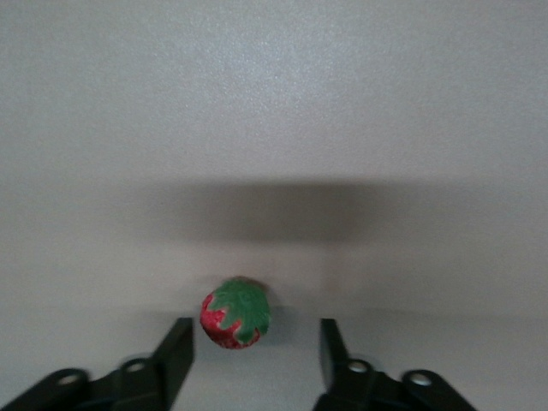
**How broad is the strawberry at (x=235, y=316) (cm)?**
3.0 centimeters

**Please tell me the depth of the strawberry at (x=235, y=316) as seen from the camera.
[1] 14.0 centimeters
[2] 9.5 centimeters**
1

